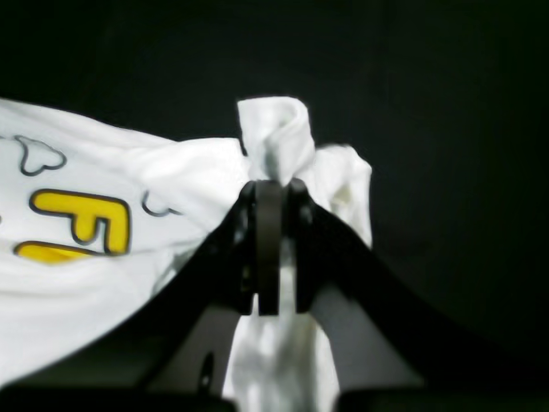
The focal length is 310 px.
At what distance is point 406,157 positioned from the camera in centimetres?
27.0

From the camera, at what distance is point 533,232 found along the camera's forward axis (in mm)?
277

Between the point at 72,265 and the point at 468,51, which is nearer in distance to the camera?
the point at 72,265

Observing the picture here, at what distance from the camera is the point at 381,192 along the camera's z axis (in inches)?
10.37

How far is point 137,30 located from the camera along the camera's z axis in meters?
0.248

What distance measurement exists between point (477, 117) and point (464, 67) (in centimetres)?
4.9

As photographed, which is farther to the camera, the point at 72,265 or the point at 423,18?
the point at 423,18

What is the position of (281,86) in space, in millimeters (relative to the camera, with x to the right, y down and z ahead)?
(6, -99, 260)

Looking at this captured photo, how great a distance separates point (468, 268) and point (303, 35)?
24.5 cm

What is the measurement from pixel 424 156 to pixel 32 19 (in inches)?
13.02

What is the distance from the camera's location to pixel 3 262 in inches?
7.77

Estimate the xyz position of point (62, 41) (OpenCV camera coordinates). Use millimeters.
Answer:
(-161, -125, 240)

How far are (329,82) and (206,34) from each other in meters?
0.108

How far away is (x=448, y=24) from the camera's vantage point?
0.288 meters

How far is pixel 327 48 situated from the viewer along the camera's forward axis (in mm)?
269

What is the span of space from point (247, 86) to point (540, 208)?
283 millimetres

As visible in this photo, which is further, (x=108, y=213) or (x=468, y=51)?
(x=468, y=51)

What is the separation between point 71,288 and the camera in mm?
198

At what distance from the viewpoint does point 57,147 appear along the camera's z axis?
0.213m

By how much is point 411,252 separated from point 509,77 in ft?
0.636

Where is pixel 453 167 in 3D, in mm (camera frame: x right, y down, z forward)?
(159, -34, 274)
